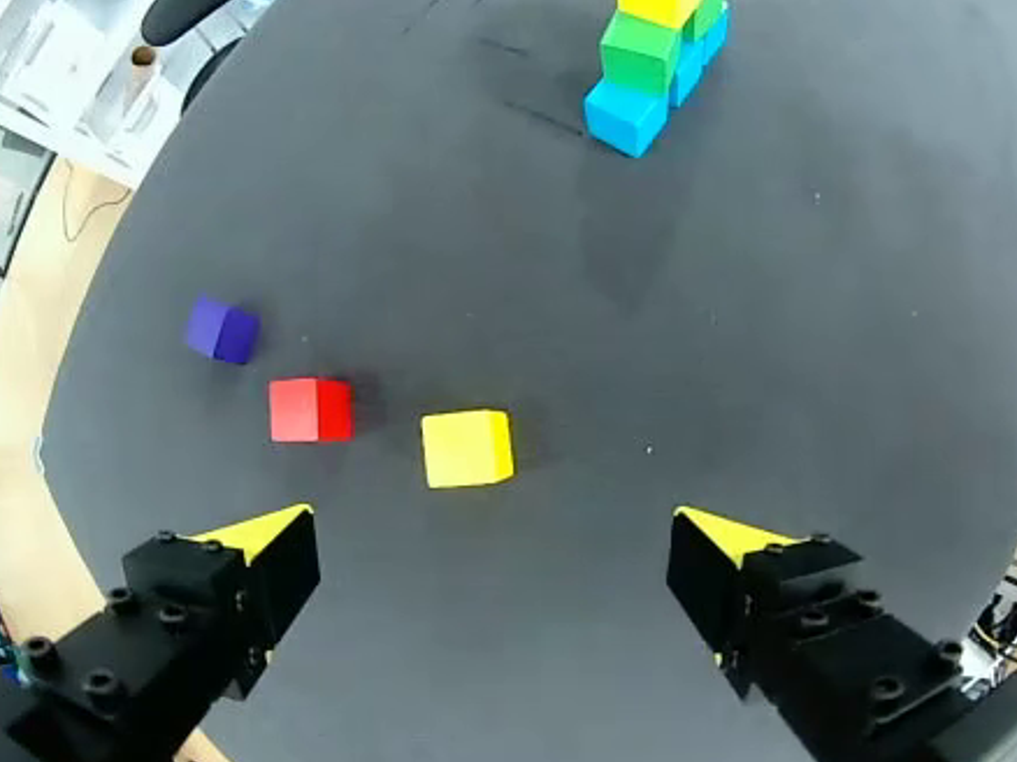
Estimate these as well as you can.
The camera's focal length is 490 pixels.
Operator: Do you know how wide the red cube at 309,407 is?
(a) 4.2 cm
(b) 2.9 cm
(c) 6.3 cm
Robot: b
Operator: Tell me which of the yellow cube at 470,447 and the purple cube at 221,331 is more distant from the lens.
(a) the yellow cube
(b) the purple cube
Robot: b
